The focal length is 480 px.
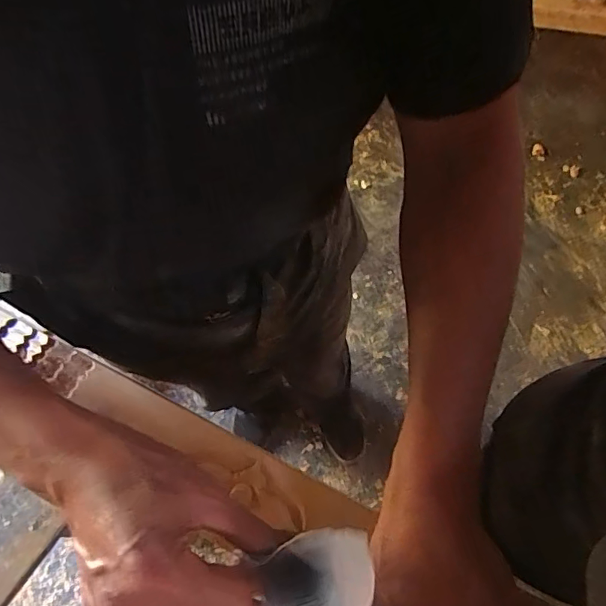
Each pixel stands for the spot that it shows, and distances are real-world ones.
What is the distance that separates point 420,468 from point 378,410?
1176mm

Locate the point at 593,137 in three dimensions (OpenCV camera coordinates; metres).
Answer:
(1.187, -0.653, 1.946)

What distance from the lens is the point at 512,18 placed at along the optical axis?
285 mm

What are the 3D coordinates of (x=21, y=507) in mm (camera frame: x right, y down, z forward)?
(-469, 352, 824)

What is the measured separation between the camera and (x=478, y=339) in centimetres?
30.4

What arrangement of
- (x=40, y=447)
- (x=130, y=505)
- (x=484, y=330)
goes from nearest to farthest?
(x=130, y=505)
(x=40, y=447)
(x=484, y=330)

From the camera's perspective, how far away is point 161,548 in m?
0.234

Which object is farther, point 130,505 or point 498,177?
point 498,177

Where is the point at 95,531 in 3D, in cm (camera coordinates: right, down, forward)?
(-10.5, 11.9, 24.6)

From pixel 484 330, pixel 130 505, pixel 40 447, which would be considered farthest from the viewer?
pixel 484 330

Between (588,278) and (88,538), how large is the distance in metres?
1.727

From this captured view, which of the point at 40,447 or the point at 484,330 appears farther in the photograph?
the point at 484,330

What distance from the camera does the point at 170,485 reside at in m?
0.261

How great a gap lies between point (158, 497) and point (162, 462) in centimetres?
2.4

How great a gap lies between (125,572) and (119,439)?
72mm

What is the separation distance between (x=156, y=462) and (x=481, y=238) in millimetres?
242

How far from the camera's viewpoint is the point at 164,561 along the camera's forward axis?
0.231 m

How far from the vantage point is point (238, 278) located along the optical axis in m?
0.403

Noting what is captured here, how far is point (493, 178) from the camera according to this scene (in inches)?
12.33

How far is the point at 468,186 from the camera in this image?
12.51 inches

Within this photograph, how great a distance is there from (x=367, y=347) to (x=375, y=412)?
0.216 m

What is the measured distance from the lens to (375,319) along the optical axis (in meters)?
1.537
